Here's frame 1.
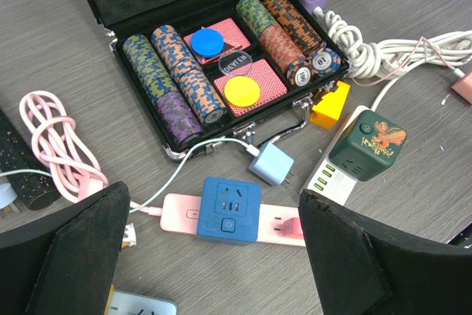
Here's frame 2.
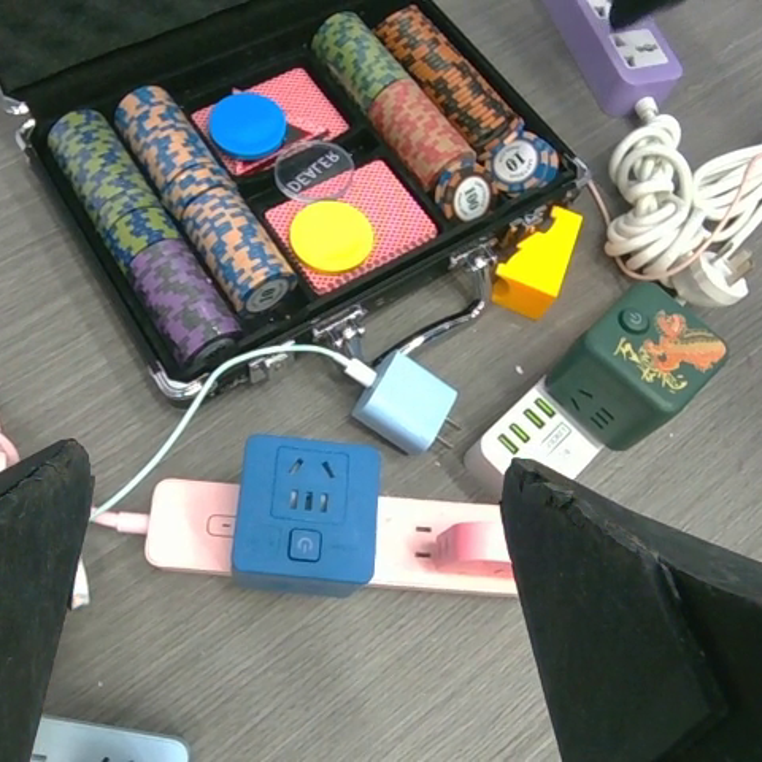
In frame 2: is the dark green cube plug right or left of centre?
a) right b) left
a
